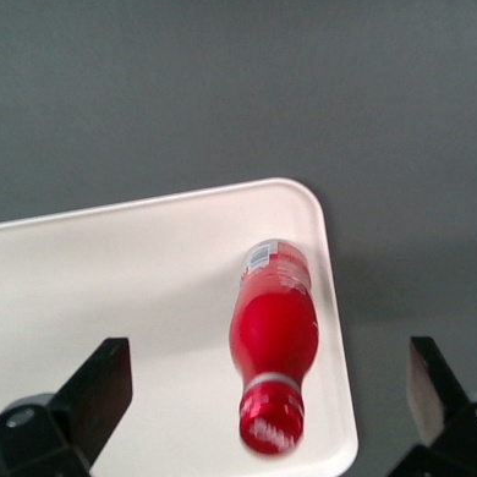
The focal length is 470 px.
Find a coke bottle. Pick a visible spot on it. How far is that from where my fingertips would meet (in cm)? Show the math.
Where the fingertips would meet: pixel (264, 346), depth ≈ 15.5 cm
Coke bottle: pixel (274, 336), depth ≈ 24.1 cm
Ahead = object depth − fingertip depth = 24.1 − 15.5 = 8.6 cm
Right of the fingertips ≈ 0.0 cm
Down from the fingertips ≈ 2.5 cm
Straight-line distance = √(ahead² + right² + down²) = √(8.6² + 0.0² + 2.5²) = 9.0 cm
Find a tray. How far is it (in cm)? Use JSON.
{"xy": [44, 318], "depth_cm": 37.1}
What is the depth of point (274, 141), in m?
0.364
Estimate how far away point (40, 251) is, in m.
0.363
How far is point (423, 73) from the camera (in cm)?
36.3
